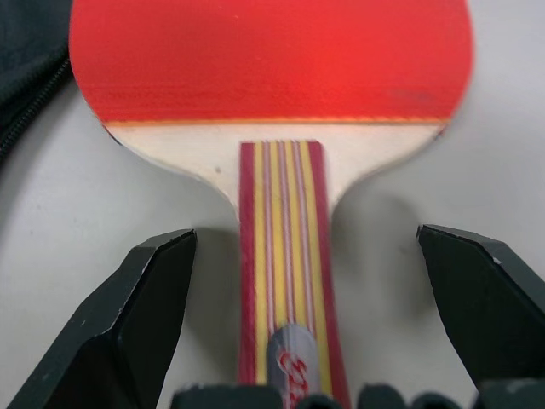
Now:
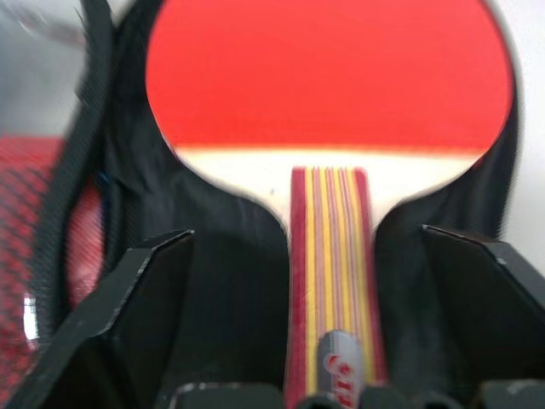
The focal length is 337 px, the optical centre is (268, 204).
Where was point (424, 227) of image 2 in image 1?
on the gripper
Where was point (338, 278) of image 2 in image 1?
moved
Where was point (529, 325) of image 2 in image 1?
on the gripper
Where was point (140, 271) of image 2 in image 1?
on the gripper
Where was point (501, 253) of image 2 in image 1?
on the gripper
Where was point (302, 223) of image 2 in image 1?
moved
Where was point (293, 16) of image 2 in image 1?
out of view
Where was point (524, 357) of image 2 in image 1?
on the gripper
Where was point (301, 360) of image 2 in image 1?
on the gripper
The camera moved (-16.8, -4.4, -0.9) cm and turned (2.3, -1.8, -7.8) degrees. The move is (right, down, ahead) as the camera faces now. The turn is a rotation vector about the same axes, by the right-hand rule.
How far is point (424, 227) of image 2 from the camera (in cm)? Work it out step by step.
Match in image 1: it moves with the camera, so can't triangulate
Estimated depth ≈ 9.8 cm
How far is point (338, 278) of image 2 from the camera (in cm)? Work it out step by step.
Match in image 1: it moved, so can't triangulate
Estimated depth ≈ 9.2 cm
